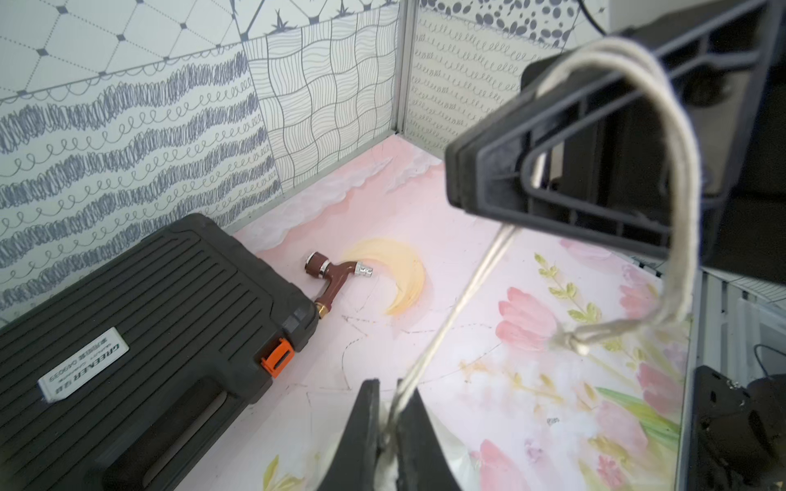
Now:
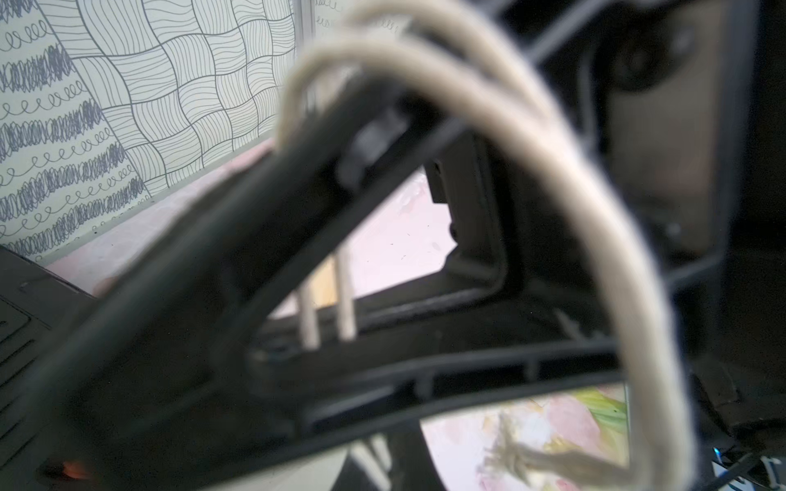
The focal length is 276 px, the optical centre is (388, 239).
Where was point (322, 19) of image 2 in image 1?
[420, 52]
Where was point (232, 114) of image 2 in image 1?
[342, 132]
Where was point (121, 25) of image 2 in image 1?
[287, 74]
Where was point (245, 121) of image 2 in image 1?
[349, 136]
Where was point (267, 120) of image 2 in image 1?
[365, 135]
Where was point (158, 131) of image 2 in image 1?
[295, 146]
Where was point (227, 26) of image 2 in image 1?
[349, 66]
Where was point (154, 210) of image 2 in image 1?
[286, 205]
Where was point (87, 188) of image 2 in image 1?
[250, 185]
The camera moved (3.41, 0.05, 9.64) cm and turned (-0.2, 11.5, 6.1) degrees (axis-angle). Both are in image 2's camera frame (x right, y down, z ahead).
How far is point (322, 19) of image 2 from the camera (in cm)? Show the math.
Same point in image 1: (420, 52)
Lens distortion: small, but non-square pixels can throw off triangulation
Depth ~ 57.8 cm
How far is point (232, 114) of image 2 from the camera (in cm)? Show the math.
Same point in image 1: (342, 132)
Lens distortion: small, but non-square pixels can throw off triangulation
Depth ~ 53.4 cm
